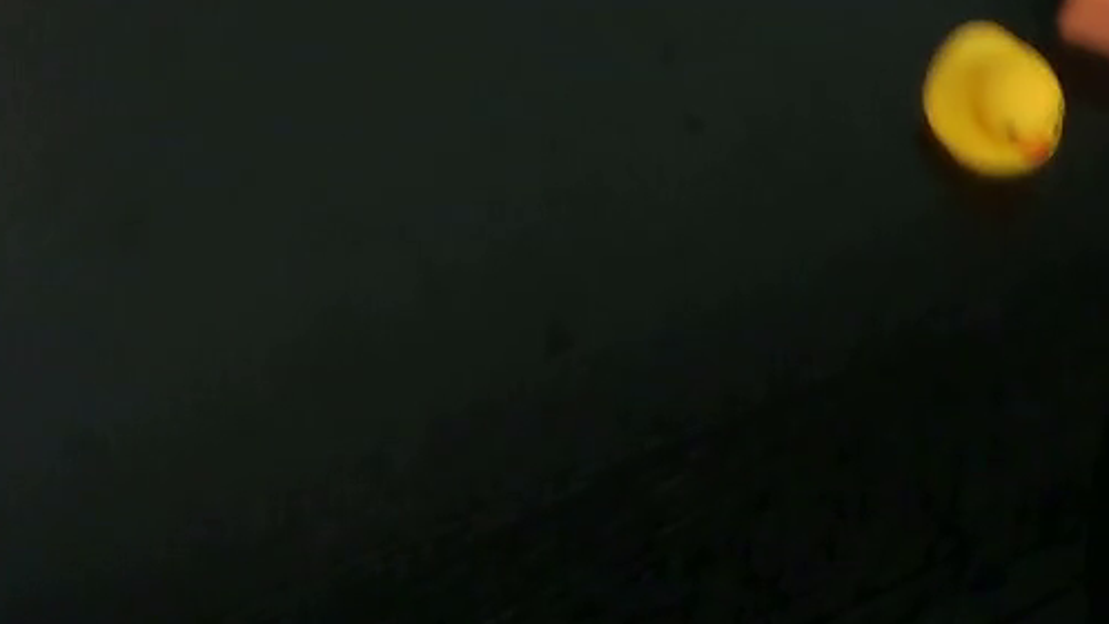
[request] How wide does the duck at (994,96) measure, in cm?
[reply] That'd be about 5.7 cm.
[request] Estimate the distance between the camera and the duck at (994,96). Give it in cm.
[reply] 47.0 cm from the camera.
